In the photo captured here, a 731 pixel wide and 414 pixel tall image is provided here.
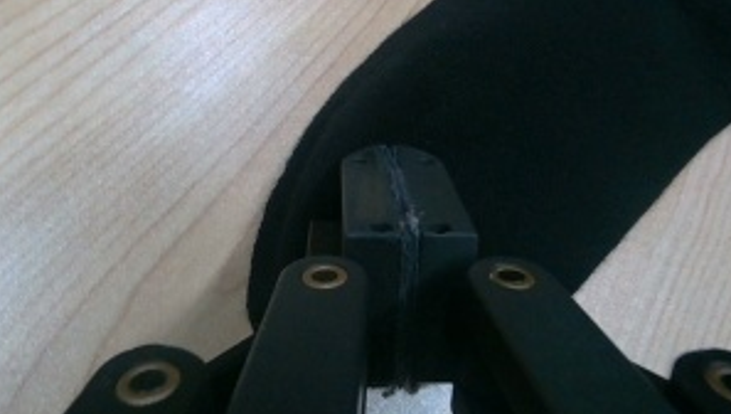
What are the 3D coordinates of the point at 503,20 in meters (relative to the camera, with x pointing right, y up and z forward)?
(0.035, 0.048, 0.136)

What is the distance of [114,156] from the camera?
0.104 m

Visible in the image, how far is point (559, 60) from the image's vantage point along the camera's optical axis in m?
0.135

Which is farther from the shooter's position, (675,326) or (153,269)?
(675,326)

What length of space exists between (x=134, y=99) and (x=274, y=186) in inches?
1.40

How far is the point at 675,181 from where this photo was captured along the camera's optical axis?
5.59 inches

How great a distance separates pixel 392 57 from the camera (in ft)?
0.385

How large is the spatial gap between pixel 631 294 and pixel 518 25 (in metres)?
0.070

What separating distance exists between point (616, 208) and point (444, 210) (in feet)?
0.185

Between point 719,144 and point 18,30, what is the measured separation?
179 mm

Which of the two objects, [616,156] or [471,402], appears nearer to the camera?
[471,402]

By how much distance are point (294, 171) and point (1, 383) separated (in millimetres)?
62

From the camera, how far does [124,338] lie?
3.65 inches

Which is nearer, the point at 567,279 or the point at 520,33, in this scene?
the point at 567,279

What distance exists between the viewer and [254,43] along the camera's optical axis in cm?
12.3

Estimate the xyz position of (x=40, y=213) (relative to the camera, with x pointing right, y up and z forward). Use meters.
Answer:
(-0.060, -0.001, 0.096)

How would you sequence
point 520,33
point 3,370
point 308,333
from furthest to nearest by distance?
point 520,33
point 3,370
point 308,333

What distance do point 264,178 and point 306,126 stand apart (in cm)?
1.6

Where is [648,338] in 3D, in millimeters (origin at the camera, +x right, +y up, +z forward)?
(62, -29, 122)

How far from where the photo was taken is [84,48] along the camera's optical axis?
110mm

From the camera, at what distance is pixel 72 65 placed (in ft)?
0.355

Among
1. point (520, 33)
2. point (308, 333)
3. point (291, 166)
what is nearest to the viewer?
point (308, 333)

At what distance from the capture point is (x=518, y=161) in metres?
0.114
